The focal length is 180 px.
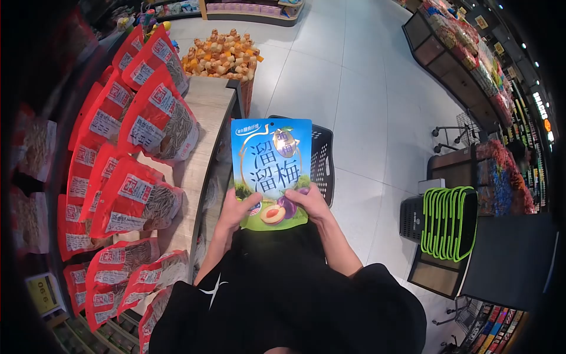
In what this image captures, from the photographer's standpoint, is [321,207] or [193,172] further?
[193,172]

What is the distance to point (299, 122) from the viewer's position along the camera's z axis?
38.8 centimetres

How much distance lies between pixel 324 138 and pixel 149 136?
0.93 m

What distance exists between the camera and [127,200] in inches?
11.26

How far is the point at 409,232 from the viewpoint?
4.644 feet

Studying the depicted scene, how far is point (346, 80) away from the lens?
173.0 centimetres

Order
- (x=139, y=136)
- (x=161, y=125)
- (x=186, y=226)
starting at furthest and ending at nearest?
(x=186, y=226)
(x=161, y=125)
(x=139, y=136)

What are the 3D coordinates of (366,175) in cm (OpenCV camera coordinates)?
(74.8, -8.0, 160.0)

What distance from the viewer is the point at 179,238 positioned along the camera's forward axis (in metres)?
0.49

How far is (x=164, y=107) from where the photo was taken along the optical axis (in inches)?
13.26

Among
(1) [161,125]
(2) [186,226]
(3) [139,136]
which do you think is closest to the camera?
(3) [139,136]

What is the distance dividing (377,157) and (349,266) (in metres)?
1.52

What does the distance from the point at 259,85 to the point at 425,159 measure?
6.983ft

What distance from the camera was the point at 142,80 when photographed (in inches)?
13.16

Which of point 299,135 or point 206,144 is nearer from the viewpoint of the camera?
point 299,135

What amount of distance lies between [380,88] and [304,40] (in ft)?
3.68

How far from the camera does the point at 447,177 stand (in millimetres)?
1418

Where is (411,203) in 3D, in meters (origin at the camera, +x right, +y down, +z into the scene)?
(1.180, 0.183, 1.440)

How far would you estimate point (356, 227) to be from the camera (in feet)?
5.15

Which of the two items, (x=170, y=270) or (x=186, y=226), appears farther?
(x=186, y=226)

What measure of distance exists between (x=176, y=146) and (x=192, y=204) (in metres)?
0.18

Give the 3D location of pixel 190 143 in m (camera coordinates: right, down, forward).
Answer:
(-0.300, -0.128, 0.501)

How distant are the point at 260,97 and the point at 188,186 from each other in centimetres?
129.1
